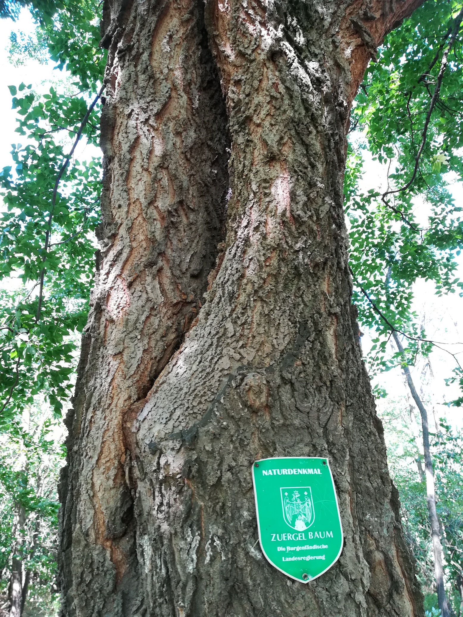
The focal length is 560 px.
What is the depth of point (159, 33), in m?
1.660
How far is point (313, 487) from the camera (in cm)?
116.6
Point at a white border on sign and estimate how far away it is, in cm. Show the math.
Position in the image: (257, 514)
Edge pixels: (285, 457), (309, 581)
Apparent size = √((309 - 285)² + (581 - 457)²) = 126 px
Actual size ≈ 26.2 cm
Depth = focal length × actual size / apparent size = 560 × 26.2 / 126 = 116.4 cm
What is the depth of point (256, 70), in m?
1.456
